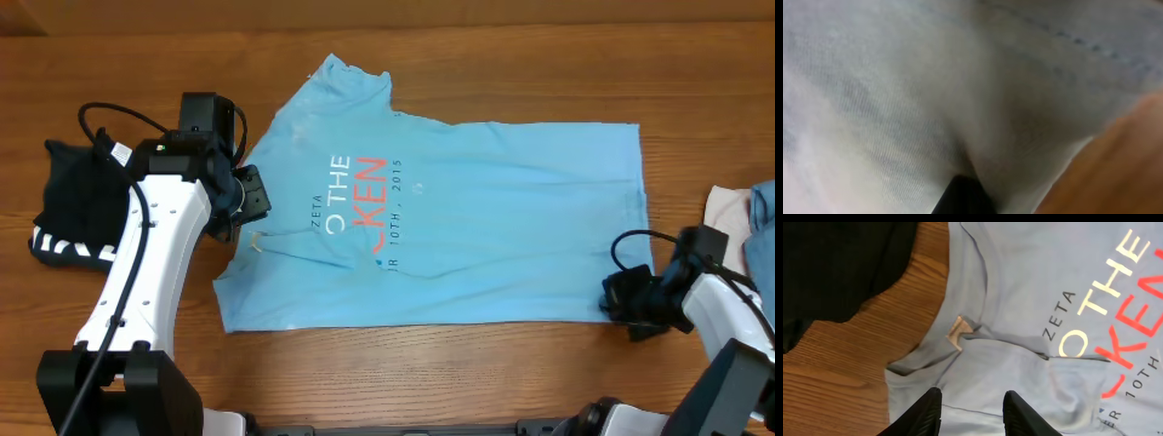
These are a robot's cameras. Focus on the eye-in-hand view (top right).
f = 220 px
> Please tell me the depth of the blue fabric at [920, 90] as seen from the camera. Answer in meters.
about 0.082 m
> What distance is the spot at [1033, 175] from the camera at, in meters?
about 0.088 m
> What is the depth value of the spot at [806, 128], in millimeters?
about 98 mm
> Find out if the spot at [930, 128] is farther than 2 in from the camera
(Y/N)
Y
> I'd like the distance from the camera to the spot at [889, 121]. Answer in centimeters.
about 8.8 cm
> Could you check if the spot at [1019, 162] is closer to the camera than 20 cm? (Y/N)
Y
